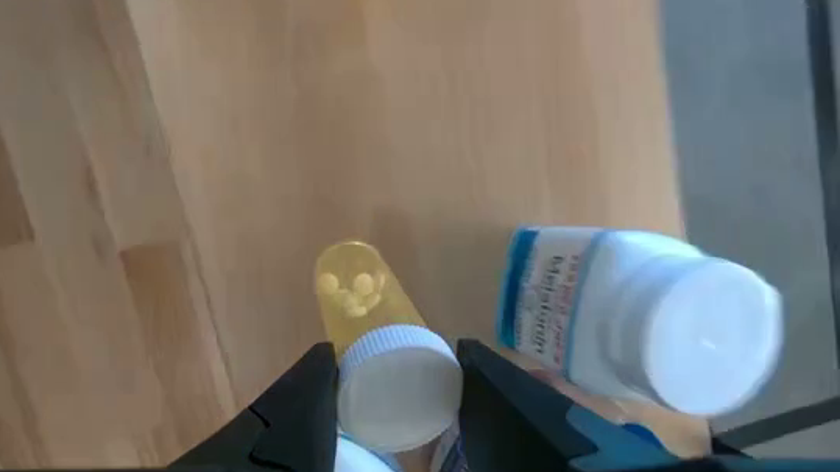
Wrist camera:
In reality, the white blue-labelled bottle at column 638, row 321 is 4.7 centimetres wide.
Measured in 3D, the distance from the white blue-labelled bottle at column 638, row 321 to the yellow bottle at column 352, row 292 is 7.8 centimetres.
Between the white blue-labelled bottle at column 638, row 321 and the yellow bottle at column 352, row 292, the greater distance from the camera belongs to the yellow bottle.
